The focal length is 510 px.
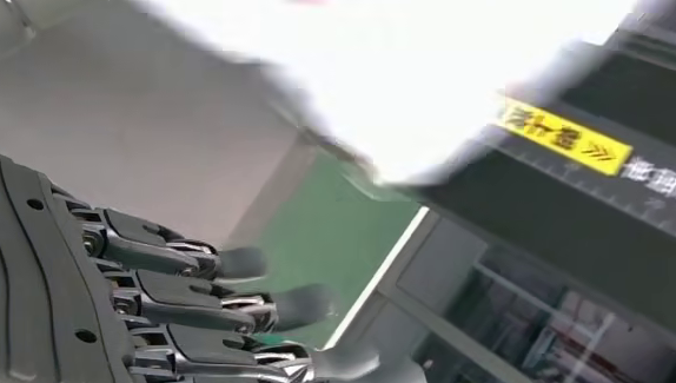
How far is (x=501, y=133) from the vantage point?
0.319 metres

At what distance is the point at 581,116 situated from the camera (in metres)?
0.304

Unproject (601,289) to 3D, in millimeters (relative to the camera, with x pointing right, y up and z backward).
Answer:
(137, -51, -272)

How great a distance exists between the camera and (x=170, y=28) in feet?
0.851

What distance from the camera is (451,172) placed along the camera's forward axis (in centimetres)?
32.4

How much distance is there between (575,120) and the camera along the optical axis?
30.4 centimetres

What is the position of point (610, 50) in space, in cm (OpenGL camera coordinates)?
(16.1, 8.4, -30.9)

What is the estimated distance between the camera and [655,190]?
10.91 inches

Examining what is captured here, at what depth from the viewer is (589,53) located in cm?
31.4

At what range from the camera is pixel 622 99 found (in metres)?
0.298

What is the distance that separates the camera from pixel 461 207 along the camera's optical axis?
12.38 inches

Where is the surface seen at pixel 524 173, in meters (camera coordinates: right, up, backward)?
(0.109, 0.011, -0.306)
